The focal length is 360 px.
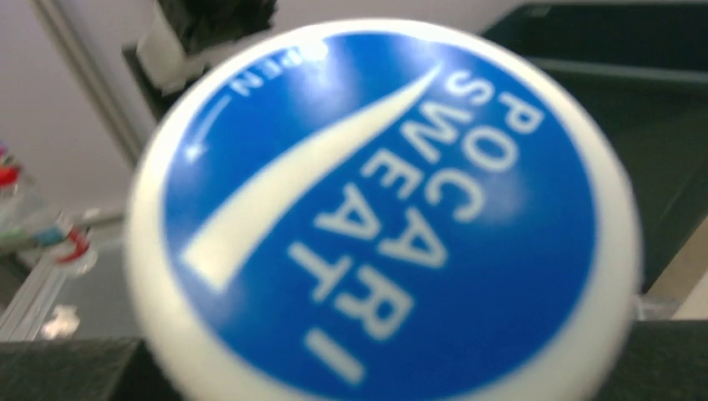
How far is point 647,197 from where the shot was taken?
42.3cm

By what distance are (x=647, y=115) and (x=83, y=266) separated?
859 millimetres

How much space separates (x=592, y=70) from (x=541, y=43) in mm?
281

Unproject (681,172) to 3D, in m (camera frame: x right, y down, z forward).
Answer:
(0.342, -0.035, 0.381)

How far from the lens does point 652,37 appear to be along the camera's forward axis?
51.8 cm

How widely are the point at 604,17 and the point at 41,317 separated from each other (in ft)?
3.28

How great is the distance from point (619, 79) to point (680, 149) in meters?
0.10

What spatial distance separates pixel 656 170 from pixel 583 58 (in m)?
0.28

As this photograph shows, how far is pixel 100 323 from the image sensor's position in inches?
22.15

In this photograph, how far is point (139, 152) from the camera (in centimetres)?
74.0

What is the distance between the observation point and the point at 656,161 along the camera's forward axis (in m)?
0.39

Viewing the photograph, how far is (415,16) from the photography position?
649 millimetres

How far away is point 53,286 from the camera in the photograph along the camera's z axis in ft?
2.02

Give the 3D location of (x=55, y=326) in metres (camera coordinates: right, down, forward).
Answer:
(-0.477, 0.188, 0.560)

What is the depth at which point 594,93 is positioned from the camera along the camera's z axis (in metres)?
0.38

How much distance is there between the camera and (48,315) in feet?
1.90

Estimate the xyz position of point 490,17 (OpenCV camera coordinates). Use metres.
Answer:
(0.243, -0.353, 0.673)

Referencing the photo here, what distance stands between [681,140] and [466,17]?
0.44m
